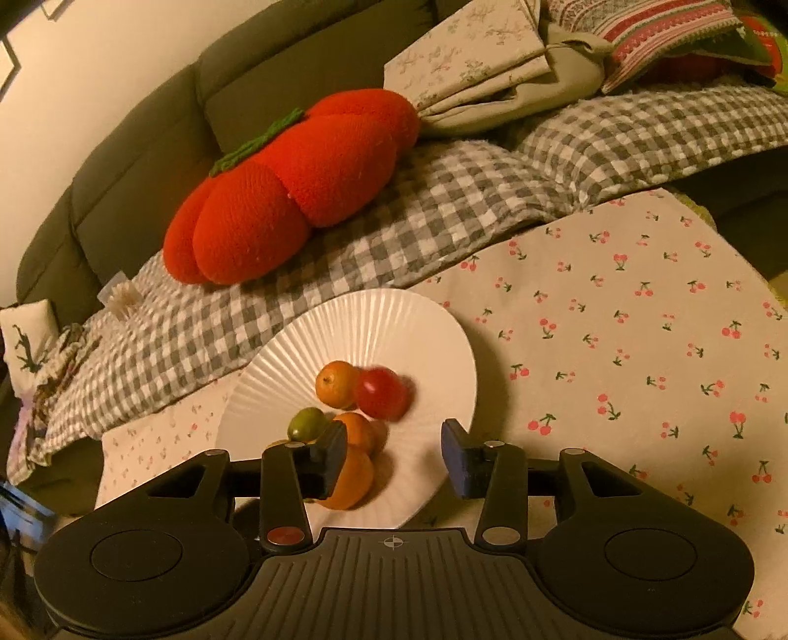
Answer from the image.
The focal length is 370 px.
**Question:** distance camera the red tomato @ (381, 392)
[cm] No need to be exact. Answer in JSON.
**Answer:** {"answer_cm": 24}

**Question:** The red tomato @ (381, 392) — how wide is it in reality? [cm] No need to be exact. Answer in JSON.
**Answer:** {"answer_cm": 4}

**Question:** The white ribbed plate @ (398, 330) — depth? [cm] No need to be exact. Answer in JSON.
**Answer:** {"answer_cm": 28}

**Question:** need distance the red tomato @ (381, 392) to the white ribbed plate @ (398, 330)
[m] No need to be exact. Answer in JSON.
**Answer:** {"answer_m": 0.06}

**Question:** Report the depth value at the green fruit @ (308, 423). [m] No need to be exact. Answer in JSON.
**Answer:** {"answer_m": 0.25}

